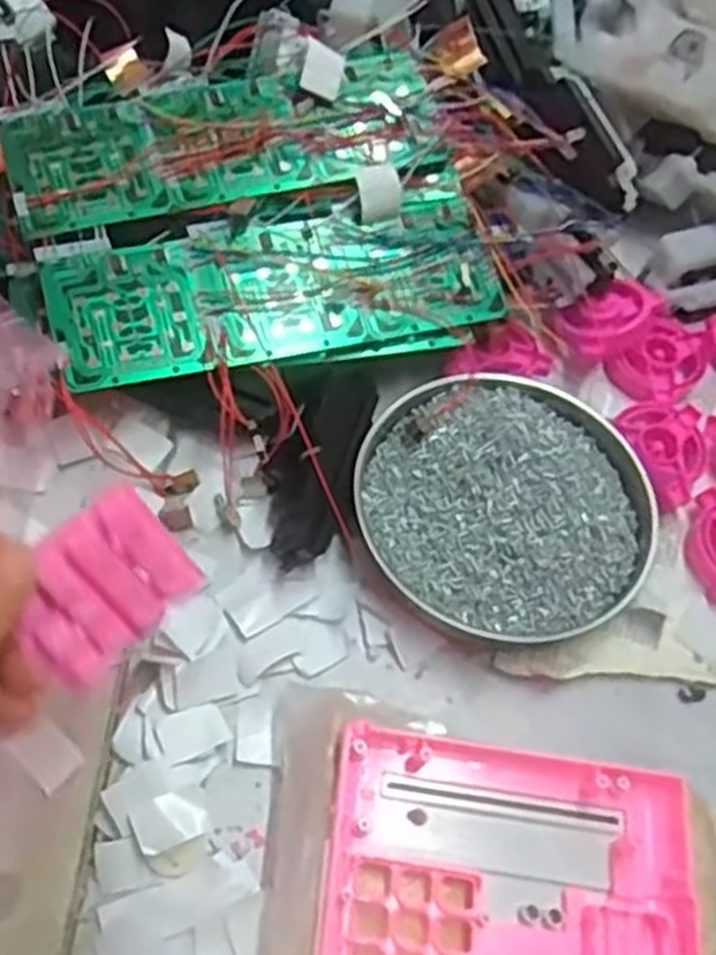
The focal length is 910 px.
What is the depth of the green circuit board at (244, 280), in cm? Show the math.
Endpoints: (47, 318), (490, 254)
Physical span: about 21.2 cm
Span in pixels = sqrt((490 - 47)^2 + (318 - 254)^2) = 448 px
Distance = focal length * physical span / span in pixels = 910 * 21.2 / 448 = 43.1 cm
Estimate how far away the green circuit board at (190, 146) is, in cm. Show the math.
Endpoints: (8, 180), (425, 99)
Physical span: about 21.1 cm
Span in pixels = sqrt((425 - 8)^2 + (180 - 99)^2) = 425 px
Distance = focal length * physical span / span in pixels = 910 * 21.1 / 425 = 45.2 cm
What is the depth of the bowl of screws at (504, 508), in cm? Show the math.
Endpoints: (354, 508), (658, 508)
Physical span: about 14.4 cm
Span in pixels = 658 - 354 = 304 px
Distance = focal length * physical span / span in pixels = 910 * 14.4 / 304 = 43.1 cm
